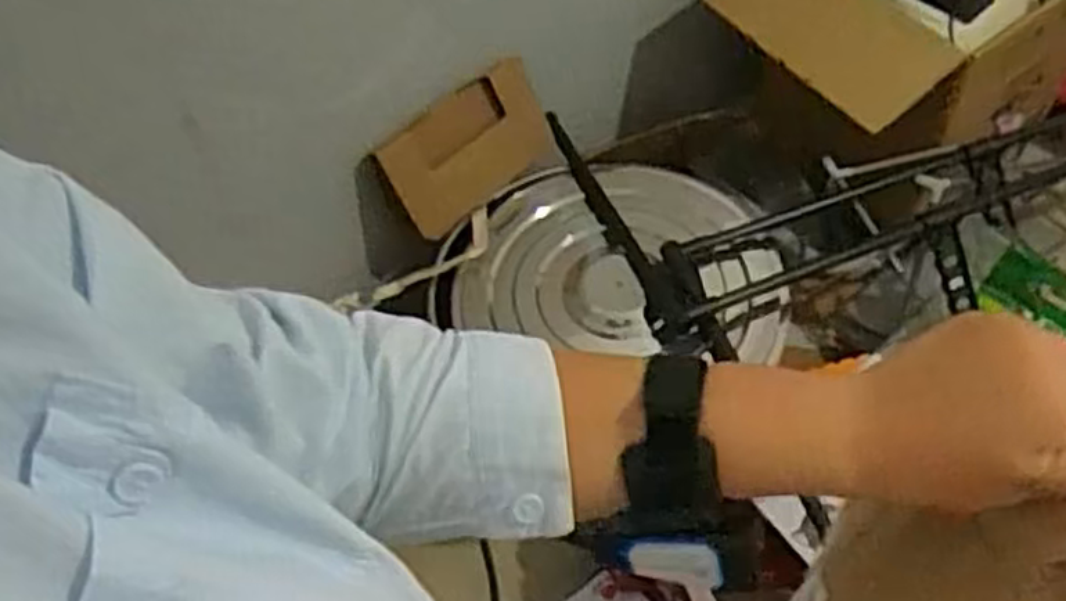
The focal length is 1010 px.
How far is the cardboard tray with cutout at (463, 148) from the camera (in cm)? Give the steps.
Edge pixels: (395, 196), (534, 91)
Physical span ~ 22.2 cm
Span in pixels = sqrt((534 - 395)**2 + (196 - 91)**2) = 174 px
Depth = focal length * physical span / span in pixels = 1010 * 22.2 / 174 = 128.9 cm
